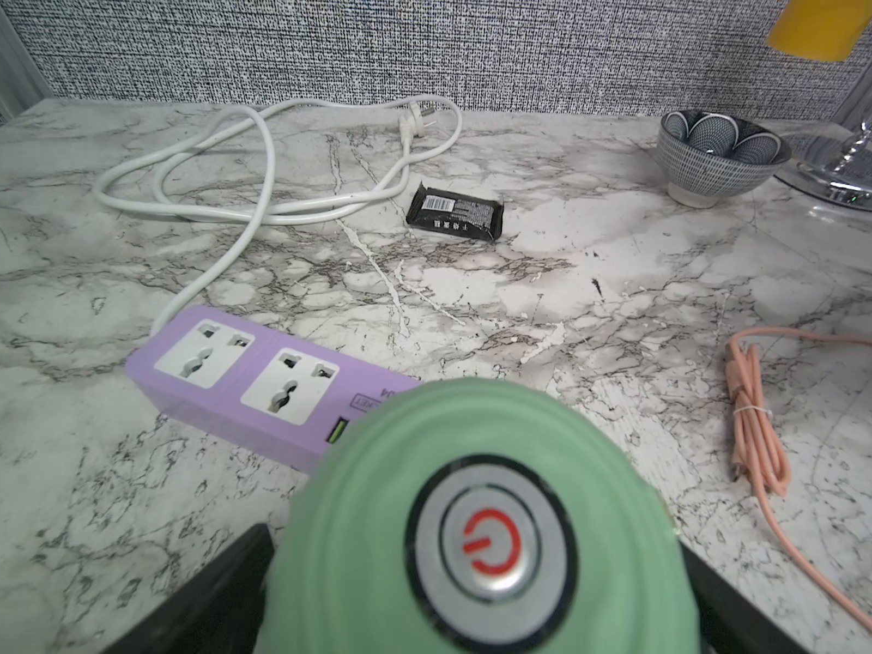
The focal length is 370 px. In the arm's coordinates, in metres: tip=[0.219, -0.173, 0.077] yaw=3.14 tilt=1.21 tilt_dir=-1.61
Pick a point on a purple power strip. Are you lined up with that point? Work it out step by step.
Purple power strip: pixel (198, 369)
Going straight down, the gripper lands at: (448, 539)
Error right in the image ~ -0.114 m
Error up in the image ~ 0.078 m
Image right, in the arm's axes = (cos(yaw), sin(yaw)) = (cos(3.14), sin(3.14)) = (-1.000, 0.002)
Image up, in the arm's axes = (-sin(yaw), cos(yaw)) = (-0.002, -1.000)
Move = error right * image right + error up * image up = -0.114 * (-1.000, 0.002) + 0.078 * (-0.002, -1.000) = (0.114, -0.078) m
Target = tip + move = (0.219, -0.173) + (0.114, -0.078) = (0.333, -0.251) m
Distance to move = sqrt(0.114**2 + (-0.078)**2) = 0.138 m
Lined up (within 0.02 m)? 0.138 >= 0.02, so no
